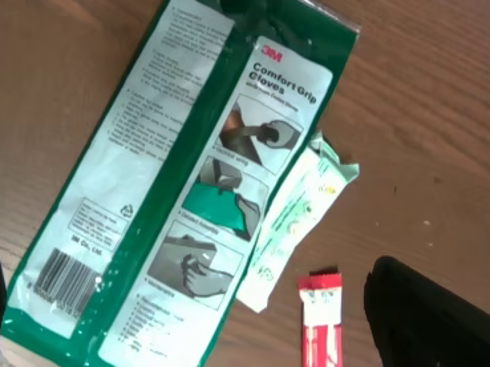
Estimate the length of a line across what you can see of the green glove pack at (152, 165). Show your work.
Actual span ≈ 12.8 cm
Opposite edges: (91, 135), (262, 220)
Span in pixels = √((262 - 91)² + (220 - 135)²) = 191 px
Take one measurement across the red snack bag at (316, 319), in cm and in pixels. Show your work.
Actual span ≈ 2.8 cm
Opposite edges: (303, 319), (340, 319)
Span in pixels = 340 - 303 = 37 px
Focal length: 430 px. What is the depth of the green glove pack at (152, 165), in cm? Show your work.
Distance = focal length × actual span / span in pixels = 430 × 12.8 / 191 = 28.8 cm
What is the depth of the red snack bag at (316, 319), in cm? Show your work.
Distance = focal length × actual span / span in pixels = 430 × 2.8 / 37 = 32.5 cm
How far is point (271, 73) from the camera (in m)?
0.299
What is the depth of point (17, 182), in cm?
29.4
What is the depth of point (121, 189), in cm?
28.8
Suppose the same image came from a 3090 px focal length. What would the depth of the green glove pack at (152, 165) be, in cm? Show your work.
Distance = focal length × actual span / span in pixels = 3090 × 12.8 / 191 = 207.1 cm
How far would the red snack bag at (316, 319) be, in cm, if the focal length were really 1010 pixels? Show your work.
Distance = focal length × actual span / span in pixels = 1010 × 2.8 / 37 = 76.4 cm
